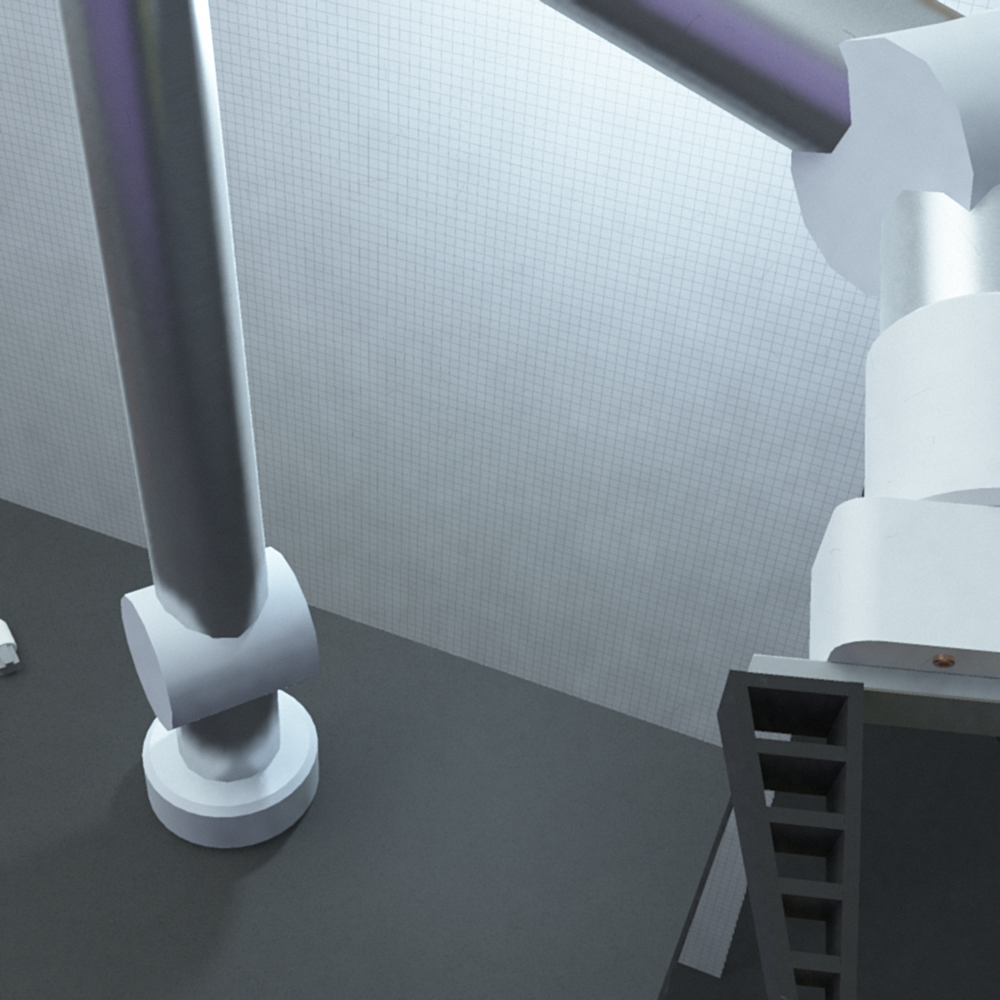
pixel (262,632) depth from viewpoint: 71.4 cm
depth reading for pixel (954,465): 33.8 cm
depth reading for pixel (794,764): 32.6 cm
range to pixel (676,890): 78.1 cm
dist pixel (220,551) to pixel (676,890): 30.7 cm
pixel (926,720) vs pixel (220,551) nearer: pixel (926,720)
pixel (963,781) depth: 180.5 cm
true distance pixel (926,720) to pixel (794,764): 3.9 cm
